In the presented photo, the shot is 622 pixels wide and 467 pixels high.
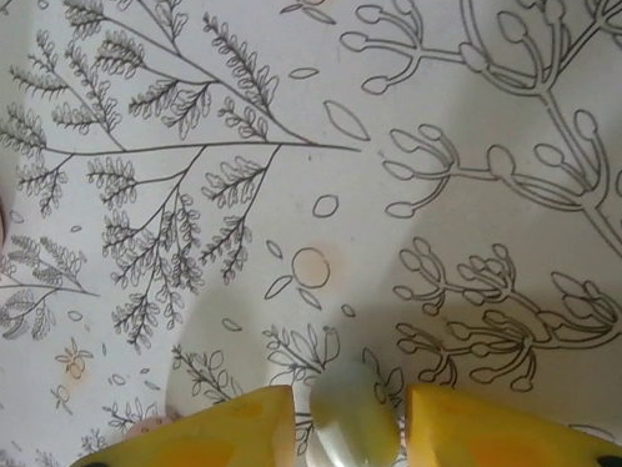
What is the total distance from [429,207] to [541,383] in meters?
0.036

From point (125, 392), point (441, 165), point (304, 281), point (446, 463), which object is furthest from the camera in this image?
point (125, 392)

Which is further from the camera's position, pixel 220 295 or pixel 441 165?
pixel 220 295

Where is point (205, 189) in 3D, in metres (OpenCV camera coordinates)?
(-0.024, -0.010, 0.114)

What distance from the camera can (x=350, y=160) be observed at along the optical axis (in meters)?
0.093

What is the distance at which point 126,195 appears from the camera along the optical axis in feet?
0.422

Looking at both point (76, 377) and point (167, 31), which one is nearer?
point (167, 31)

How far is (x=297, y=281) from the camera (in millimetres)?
105

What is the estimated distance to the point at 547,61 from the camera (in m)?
0.072

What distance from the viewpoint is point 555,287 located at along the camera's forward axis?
0.255 feet

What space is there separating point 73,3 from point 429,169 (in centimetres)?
10.2

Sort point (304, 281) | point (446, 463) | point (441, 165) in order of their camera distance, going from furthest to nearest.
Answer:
1. point (304, 281)
2. point (441, 165)
3. point (446, 463)

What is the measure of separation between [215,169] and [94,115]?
0.043 meters

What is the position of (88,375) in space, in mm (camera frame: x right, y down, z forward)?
(-67, 43, 153)

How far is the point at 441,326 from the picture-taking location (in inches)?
3.52

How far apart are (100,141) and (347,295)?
3.09 inches

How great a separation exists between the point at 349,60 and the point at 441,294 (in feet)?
0.152

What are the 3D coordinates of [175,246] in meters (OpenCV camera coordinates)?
(-0.033, 0.003, 0.123)

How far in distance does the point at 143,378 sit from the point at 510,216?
0.109 m

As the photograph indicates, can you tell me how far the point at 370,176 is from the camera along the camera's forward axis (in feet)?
0.300

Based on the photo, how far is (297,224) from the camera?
0.102m

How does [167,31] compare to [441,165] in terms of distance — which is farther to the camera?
[167,31]

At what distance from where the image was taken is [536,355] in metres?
0.081
